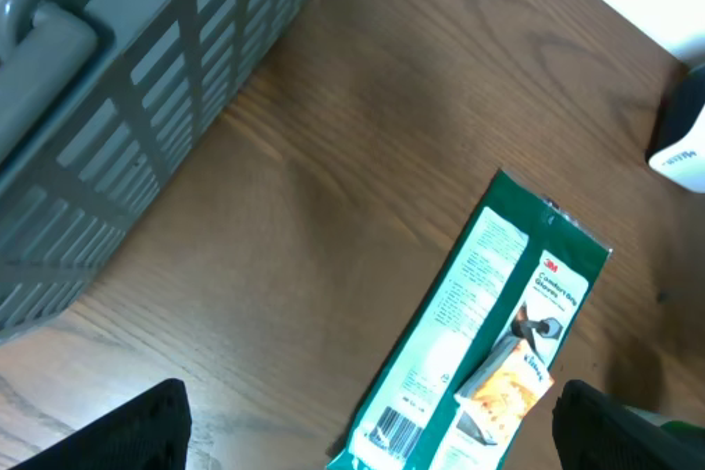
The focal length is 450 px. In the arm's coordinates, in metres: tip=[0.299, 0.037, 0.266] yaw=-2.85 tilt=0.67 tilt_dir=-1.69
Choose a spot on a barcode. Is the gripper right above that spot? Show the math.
Barcode: pixel (394, 437)
Where the gripper would land: (267, 335)
Error right in the image ≈ 0.101 m
Error up in the image ≈ -0.080 m
Image right, in the arm's axes = (cos(yaw), sin(yaw)) = (cos(-2.85), sin(-2.85)) = (-0.958, -0.287)
Image up, in the arm's axes = (-sin(yaw), cos(yaw)) = (0.287, -0.958)
Move = error right · image right + error up · image up = 0.101 · (-0.958, -0.287) + (-0.080) · (0.287, -0.958) = (-0.120, 0.048) m
Goal = tip + move = (0.299, 0.037) + (-0.120, 0.048) = (0.179, 0.085) m
Length of the move = √((-0.120)² + 0.048²) = 0.129 m
Lined up (within 0.02 m)? 0.129 ≥ 0.02, so no
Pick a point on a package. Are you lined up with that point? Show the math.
Package: pixel (508, 292)
Where the gripper would land: (267, 335)
Error right in the image ≈ 0.207 m
Error up in the image ≈ 0.037 m
Image right, in the arm's axes = (cos(yaw), sin(yaw)) = (cos(-2.85), sin(-2.85)) = (-0.958, -0.287)
Image up, in the arm's axes = (-sin(yaw), cos(yaw)) = (0.287, -0.958)
Move = error right · image right + error up · image up = 0.207 · (-0.958, -0.287) + 0.037 · (0.287, -0.958) = (-0.188, -0.095) m
Goal = tip + move = (0.299, 0.037) + (-0.188, -0.095) = (0.111, -0.058) m
Length of the move = √((-0.188)² + (-0.095)²) = 0.211 m
Lined up (within 0.02 m)? 0.211 ≥ 0.02, so no
